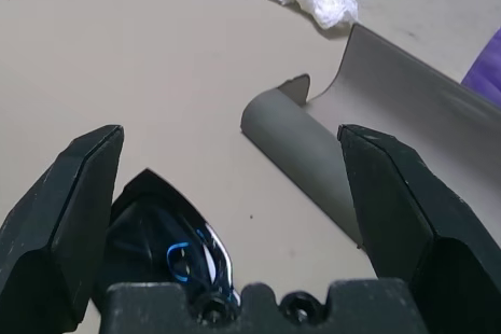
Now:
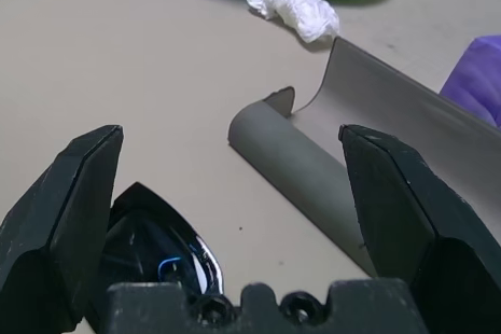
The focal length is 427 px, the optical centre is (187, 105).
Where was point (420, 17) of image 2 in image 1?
[443, 4]
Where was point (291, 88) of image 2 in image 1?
[306, 76]
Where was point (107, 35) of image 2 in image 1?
[120, 19]
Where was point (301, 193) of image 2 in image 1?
[313, 183]
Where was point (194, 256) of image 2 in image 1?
[203, 244]
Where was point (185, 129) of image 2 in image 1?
[197, 116]
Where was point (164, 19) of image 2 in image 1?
[178, 4]
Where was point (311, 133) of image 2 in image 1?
[326, 121]
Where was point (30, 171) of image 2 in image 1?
[41, 156]
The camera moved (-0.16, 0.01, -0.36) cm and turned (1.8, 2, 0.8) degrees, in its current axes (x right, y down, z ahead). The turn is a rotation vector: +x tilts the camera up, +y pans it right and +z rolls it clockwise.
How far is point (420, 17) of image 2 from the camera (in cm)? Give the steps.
Same point in image 1: (443, 4)
Lens distortion: small
With the camera's turn undone = (443, 4) rotated by (-1.8, -2, -0.8) degrees = (420, 17)
Parallax in x = 420 − 420 = 0 px, too small to triangulate
Estimated depth ≈ 44.4 cm
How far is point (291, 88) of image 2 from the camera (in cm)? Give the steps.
Same point in image 1: (306, 76)
Lens distortion: small
With the camera's turn undone = (306, 76) rotated by (-1.8, -2, -0.8) degrees = (290, 88)
Parallax in x = 290 − 291 = -1 px, too small to triangulate
Estimated depth ≈ 26.7 cm
